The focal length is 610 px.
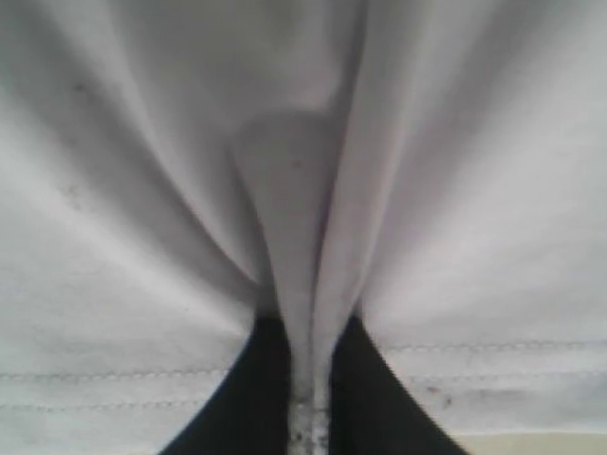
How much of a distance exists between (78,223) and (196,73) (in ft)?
0.11

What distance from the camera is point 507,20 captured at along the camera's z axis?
8.9 centimetres

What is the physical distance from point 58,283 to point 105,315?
1.0 centimetres

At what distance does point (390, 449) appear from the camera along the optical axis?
0.250 feet

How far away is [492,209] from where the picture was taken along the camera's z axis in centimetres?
10.2

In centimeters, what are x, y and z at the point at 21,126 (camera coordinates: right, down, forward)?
(-4.4, -1.6, 9.7)

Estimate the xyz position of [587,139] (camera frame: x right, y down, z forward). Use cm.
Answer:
(4.5, -1.4, 9.8)

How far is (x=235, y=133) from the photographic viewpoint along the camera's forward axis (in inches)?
3.81

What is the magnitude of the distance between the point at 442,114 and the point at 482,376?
0.165 ft

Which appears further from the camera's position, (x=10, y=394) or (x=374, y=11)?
(x=10, y=394)

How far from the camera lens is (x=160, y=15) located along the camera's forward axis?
0.09 meters

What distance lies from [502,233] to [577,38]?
0.03 m

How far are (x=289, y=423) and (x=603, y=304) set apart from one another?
0.06 meters

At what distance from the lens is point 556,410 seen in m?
0.12

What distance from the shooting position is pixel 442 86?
9.4 cm

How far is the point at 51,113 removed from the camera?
0.316 feet

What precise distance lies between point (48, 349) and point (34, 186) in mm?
32

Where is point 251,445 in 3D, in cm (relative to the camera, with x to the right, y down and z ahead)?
(-0.6, 2.6, 7.7)

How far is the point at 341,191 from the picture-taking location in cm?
9.9
